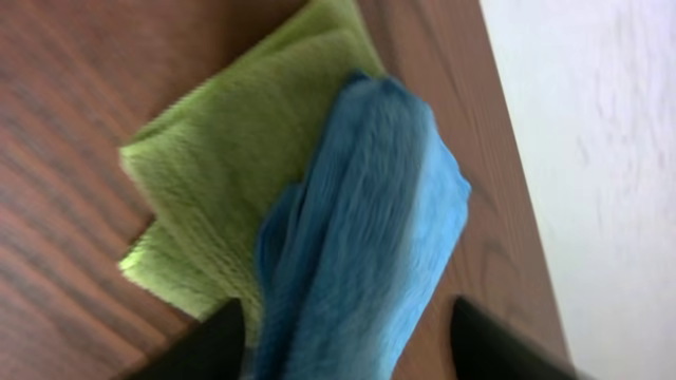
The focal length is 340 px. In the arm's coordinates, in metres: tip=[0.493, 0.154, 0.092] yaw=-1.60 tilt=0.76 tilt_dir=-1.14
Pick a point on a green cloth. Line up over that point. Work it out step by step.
Green cloth: at (217, 156)
Where the gripper would land: (223, 243)
Error right in the picture: about -0.001 m
Error up in the picture: about 0.040 m
Picture right, in the arm's axes = (cos(yaw), sin(yaw)) = (cos(-1.60), sin(-1.60)) = (-0.029, -1.000)
Picture up, in the arm's axes = (-sin(yaw), cos(yaw)) = (1.000, -0.029)
Move = error right * picture right + error up * picture up = -0.001 * (-0.029, -1.000) + 0.040 * (1.000, -0.029) = (0.040, 0.000) m
New position = tip + move = (0.493, 0.154) + (0.040, 0.000) = (0.533, 0.154) m
Distance to move = sqrt(0.040^2 + 0.000^2) = 0.040 m
Lined up to begin with (within 0.02 m)? 0.040 >= 0.02, so no
